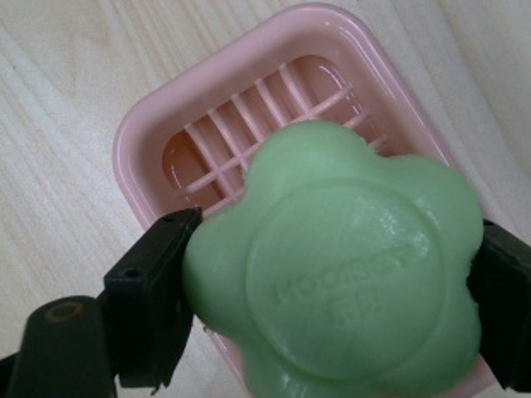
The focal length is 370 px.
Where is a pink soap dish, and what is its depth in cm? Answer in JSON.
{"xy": [306, 69], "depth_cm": 11.6}
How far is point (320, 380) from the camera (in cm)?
7.0
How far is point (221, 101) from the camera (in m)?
0.112
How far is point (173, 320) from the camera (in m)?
0.076
